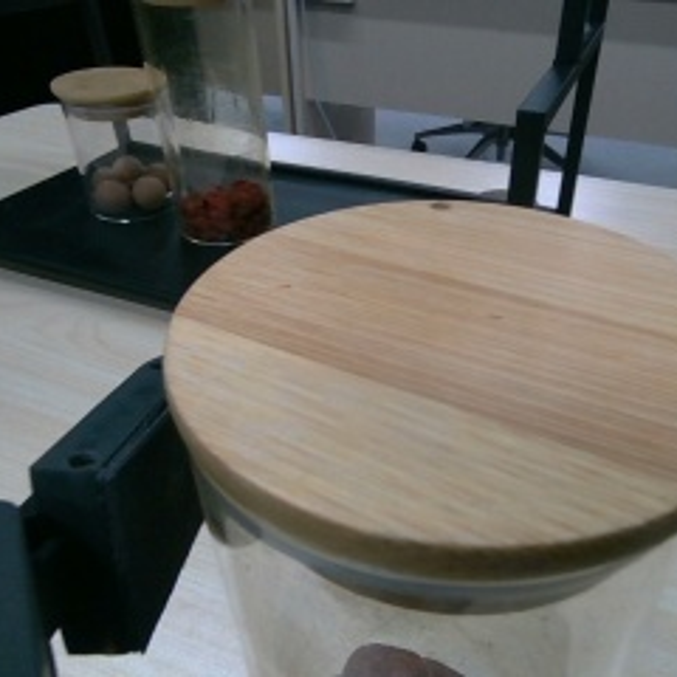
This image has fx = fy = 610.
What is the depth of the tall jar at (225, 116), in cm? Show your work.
Physical size ≈ 5.8 cm
Edge pixels: (164, 125), (262, 111)
Apparent size = sqrt((262 - 164)^2 + (125 - 111)^2) = 99 px
Distance from the camera = focal length * physical size / apparent size = 610 * 5.8 / 99 = 35.7 cm
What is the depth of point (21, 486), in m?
0.25
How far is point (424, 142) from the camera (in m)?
2.49
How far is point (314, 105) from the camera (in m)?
1.89
